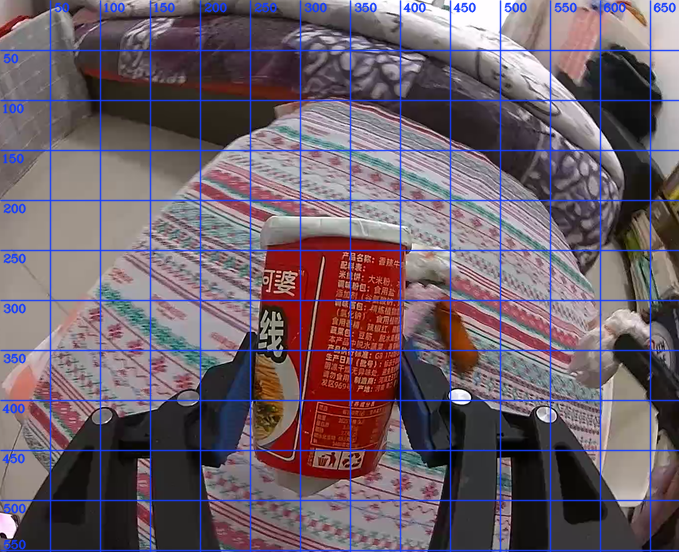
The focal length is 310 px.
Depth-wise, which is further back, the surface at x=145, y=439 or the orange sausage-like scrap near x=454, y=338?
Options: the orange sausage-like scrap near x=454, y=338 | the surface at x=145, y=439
the orange sausage-like scrap near x=454, y=338

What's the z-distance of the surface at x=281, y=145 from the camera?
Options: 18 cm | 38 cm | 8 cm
38 cm

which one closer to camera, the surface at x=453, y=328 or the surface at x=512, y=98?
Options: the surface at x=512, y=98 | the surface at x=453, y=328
the surface at x=453, y=328

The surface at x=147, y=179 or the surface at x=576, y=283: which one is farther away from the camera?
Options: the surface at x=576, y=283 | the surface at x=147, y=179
the surface at x=147, y=179

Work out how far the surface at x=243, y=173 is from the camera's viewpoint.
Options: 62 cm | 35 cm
35 cm

